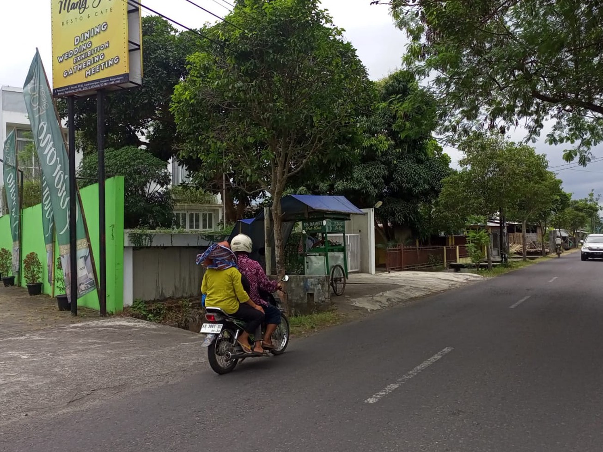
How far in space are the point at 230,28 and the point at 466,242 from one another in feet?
76.7

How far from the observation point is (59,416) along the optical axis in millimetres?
4987

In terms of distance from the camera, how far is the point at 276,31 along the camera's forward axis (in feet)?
30.6

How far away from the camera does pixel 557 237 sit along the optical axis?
151 ft

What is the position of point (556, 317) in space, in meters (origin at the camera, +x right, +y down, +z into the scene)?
(4.76, 1.72, 10.07)

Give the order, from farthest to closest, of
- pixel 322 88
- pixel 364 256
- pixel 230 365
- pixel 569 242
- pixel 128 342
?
pixel 569 242 > pixel 364 256 > pixel 322 88 > pixel 128 342 > pixel 230 365

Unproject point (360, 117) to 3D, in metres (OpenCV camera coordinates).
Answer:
(1.32, -2.43, 11.95)

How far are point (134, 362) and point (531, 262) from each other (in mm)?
28440

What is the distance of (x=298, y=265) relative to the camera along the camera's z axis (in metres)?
13.8

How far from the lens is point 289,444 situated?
13.3 feet

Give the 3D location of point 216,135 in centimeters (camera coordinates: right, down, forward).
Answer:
(-163, -175, 1031)

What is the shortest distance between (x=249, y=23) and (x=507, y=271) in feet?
58.9

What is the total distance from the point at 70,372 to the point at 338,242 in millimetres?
14084

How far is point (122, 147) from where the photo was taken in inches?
742

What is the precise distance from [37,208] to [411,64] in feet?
35.1

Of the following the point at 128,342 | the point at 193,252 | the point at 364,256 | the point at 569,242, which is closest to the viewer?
the point at 128,342

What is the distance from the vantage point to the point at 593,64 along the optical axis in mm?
9889

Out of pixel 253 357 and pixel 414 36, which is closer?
pixel 253 357

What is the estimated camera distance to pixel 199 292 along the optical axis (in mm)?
12829

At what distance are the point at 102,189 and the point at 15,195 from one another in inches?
287

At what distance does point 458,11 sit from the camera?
884 cm

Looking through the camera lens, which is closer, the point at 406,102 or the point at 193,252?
the point at 406,102

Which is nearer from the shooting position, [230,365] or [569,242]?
[230,365]
